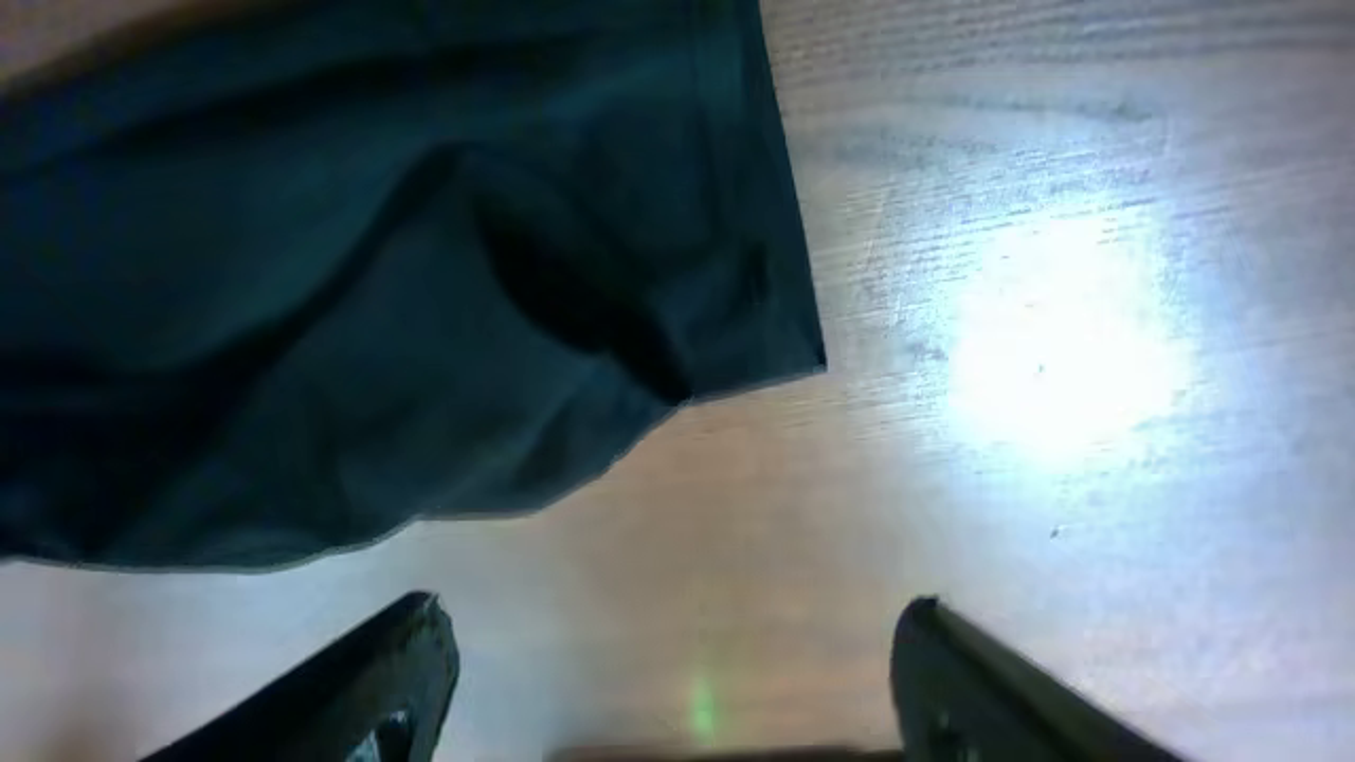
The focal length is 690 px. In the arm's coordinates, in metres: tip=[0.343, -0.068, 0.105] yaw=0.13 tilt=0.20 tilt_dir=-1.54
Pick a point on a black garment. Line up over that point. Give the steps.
Black garment: pixel (403, 240)
Spot straight below the gripper: (682, 265)
Error right in the picture: about -0.074 m
Error up in the picture: about 0.007 m
Picture right, in the arm's axes = (cos(yaw), sin(yaw)) = (cos(0.13), sin(0.13)) = (0.992, 0.130)
Picture up, in the arm's axes = (-sin(yaw), cos(yaw)) = (-0.130, 0.992)
Move = error right * picture right + error up * picture up = -0.074 * (0.992, 0.130) + 0.007 * (-0.130, 0.992) = (-0.074, -0.003) m
New position = tip + move = (0.343, -0.068) + (-0.074, -0.003) = (0.269, -0.071) m
Length of the move = sqrt((-0.074)^2 + (-0.003)^2) = 0.074 m
Lined up before the move (within 0.02 m)? 0.074 >= 0.02, so no
